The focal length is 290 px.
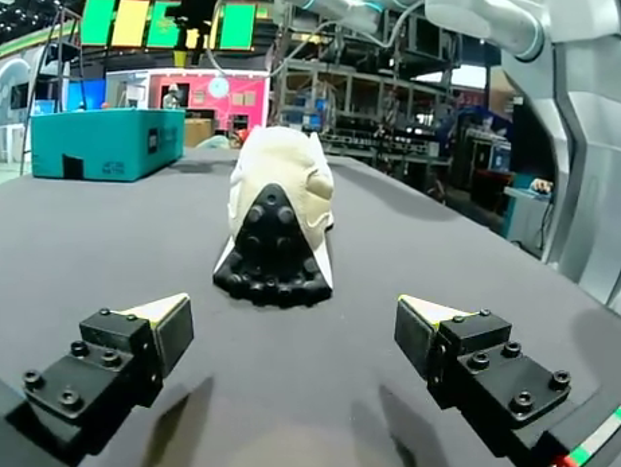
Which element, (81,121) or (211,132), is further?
(211,132)

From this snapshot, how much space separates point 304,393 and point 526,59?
77.1 cm

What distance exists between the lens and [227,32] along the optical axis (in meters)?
4.11

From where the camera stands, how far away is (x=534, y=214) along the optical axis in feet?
2.97

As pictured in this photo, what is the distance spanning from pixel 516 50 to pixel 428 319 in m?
0.69

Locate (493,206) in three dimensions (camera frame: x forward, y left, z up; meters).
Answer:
(3.723, -2.826, 0.331)

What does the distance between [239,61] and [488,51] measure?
502.6cm

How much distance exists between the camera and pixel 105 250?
0.744ft

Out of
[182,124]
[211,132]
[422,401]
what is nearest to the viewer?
[422,401]

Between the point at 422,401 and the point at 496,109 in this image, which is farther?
the point at 496,109

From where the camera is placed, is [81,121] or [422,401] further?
[81,121]

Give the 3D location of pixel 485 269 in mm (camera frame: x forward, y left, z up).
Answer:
(272, -194, -46)

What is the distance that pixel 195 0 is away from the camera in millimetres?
411

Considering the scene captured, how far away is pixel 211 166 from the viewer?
673mm

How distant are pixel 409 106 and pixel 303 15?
4.514 feet

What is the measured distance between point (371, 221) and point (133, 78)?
5979 mm

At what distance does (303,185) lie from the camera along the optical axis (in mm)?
181

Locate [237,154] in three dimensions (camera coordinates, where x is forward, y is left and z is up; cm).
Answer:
(91.9, 25.0, 26.6)

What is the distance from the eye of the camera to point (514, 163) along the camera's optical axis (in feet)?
3.41

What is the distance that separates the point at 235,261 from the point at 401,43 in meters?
2.71

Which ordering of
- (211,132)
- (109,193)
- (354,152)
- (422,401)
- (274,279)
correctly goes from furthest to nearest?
(211,132) → (354,152) → (109,193) → (274,279) → (422,401)

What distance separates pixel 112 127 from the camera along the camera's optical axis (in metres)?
0.41

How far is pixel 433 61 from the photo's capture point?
2230 millimetres
